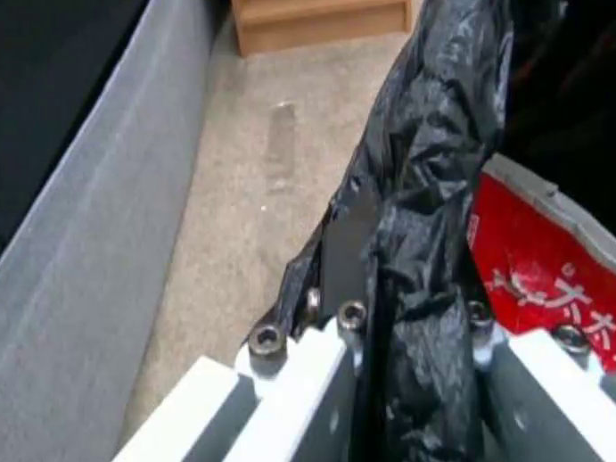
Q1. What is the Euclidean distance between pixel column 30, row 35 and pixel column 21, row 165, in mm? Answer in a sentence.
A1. The distance of pixel column 30, row 35 from pixel column 21, row 165 is about 96 mm.

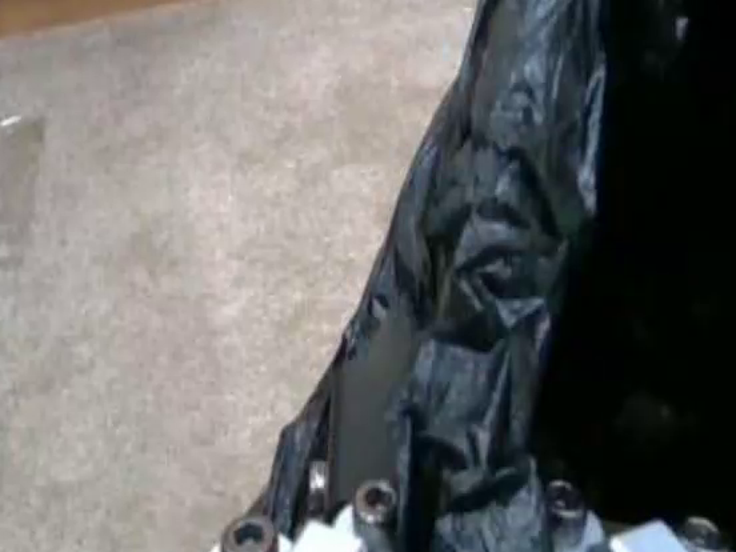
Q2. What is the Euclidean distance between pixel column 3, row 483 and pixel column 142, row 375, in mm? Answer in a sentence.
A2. The distance of pixel column 3, row 483 from pixel column 142, row 375 is about 107 mm.

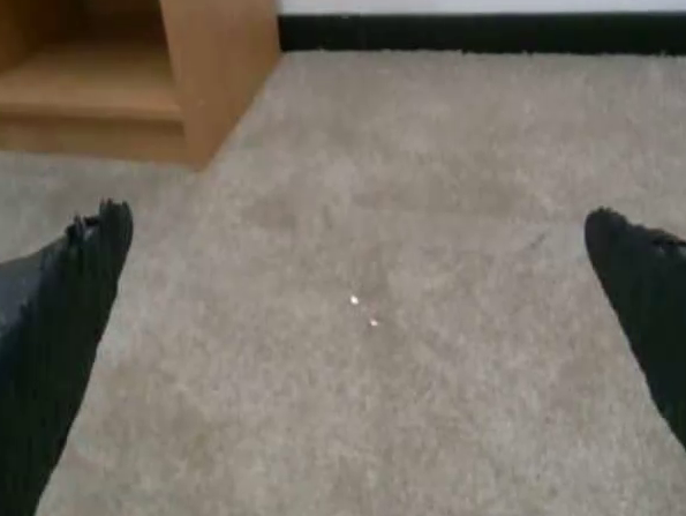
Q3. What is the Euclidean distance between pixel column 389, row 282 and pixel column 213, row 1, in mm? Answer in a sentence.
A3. The distance of pixel column 389, row 282 from pixel column 213, row 1 is about 397 mm.

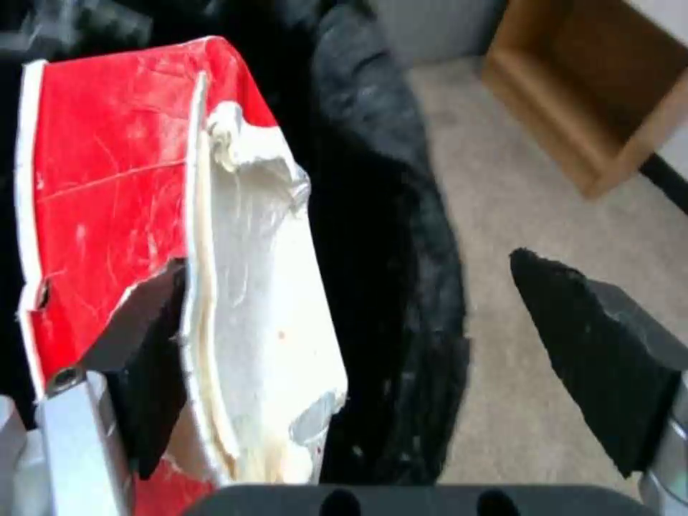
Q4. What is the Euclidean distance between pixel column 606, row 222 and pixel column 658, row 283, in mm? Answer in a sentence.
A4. The distance of pixel column 606, row 222 from pixel column 658, row 283 is about 138 mm.

